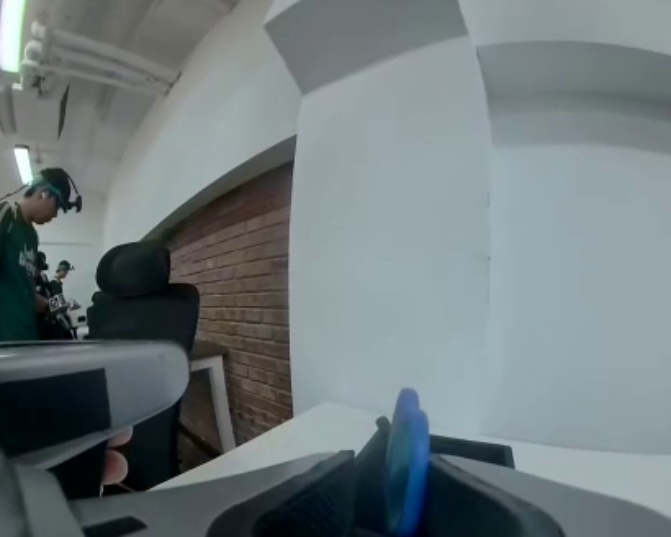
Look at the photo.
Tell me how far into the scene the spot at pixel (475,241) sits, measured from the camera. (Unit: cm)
Roughly 31.8 cm.
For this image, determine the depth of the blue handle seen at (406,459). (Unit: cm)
Close to 7.4 cm.
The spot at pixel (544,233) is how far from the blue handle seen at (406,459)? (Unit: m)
Somewhere around 0.526 m.
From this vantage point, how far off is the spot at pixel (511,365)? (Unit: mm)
That's 394 mm.
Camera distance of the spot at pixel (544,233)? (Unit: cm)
39.5 cm from the camera.
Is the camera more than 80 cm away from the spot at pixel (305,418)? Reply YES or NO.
NO
